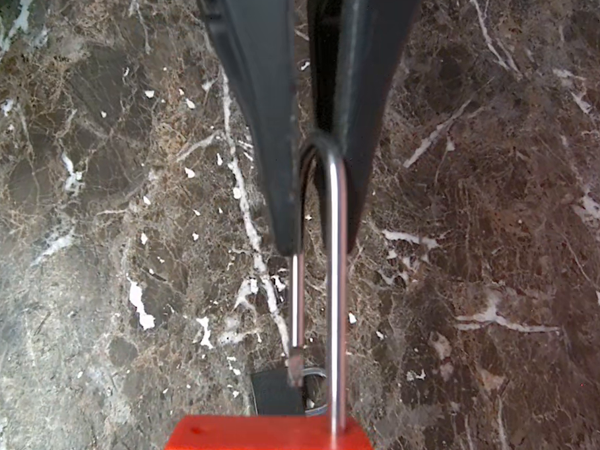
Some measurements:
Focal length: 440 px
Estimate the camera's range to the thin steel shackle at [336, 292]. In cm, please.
Depth: 9.2 cm.
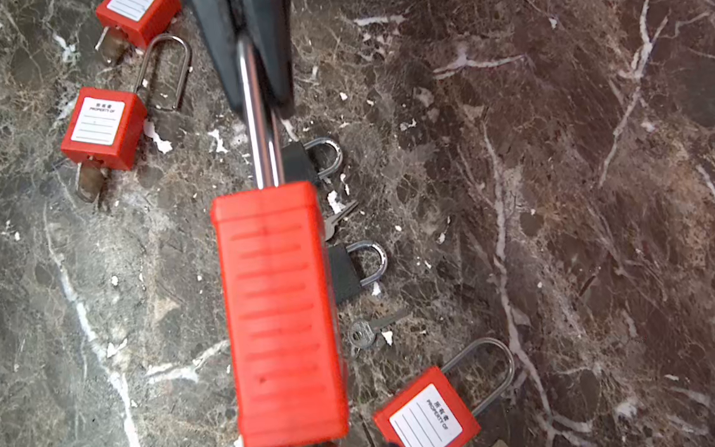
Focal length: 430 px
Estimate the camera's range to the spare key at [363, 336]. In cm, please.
Depth: 26.3 cm.
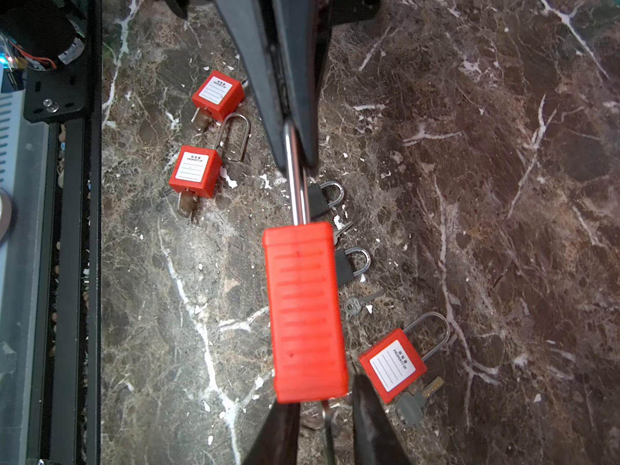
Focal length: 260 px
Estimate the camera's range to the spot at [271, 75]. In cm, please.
Depth: 8.5 cm.
